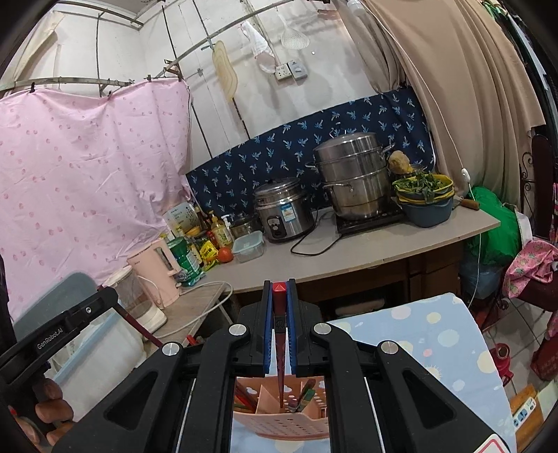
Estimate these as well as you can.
What depth does the camera see point column 438, row 145 at? No need to be exact. Answer: 31 inches.
how far is the blue dotted cloth @ column 436, row 335 from point column 267, row 345 in real life
No need to be exact. Answer: 17 inches.
In three-dimensional space, how far apart are point column 438, row 145 and point column 215, row 93? No need to be exact. Answer: 52 inches.
Which is nearest the camera out of point column 215, row 93 and the blue dotted cloth @ column 436, row 335? Answer: The blue dotted cloth @ column 436, row 335.
Say the depth of point column 138, row 104. No need to be exact. Answer: 33 inches.
How far off is point column 138, row 308 from whoever took this picture? No need to be exact. Answer: 26 inches.
How far away from the viewer does point column 267, row 345 sit? No need to be exact. Answer: 3 inches.
what is distance of point column 233, row 150 to the camera
No need to be exact. Answer: 45 inches.
